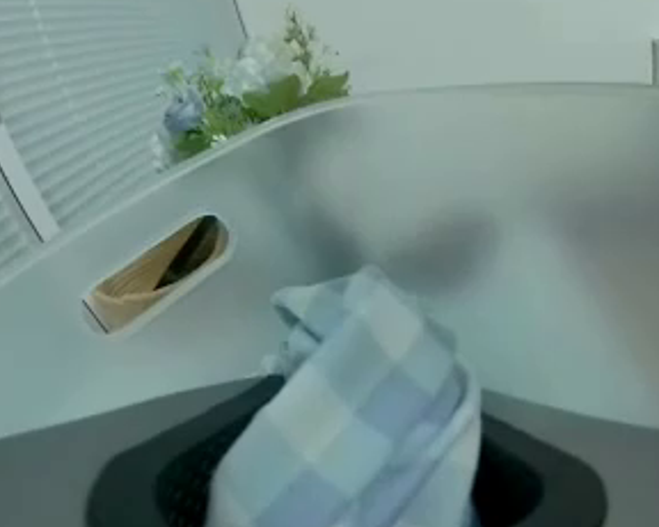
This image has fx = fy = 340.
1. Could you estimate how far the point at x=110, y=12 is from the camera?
Somewhere near 19.6 inches.
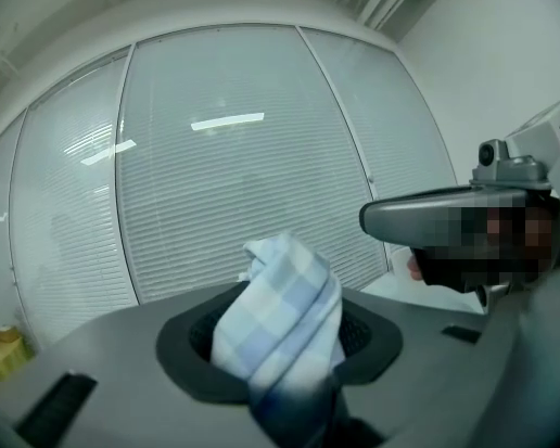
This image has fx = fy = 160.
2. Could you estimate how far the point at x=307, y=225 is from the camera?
Somewhere near 25.3 inches.
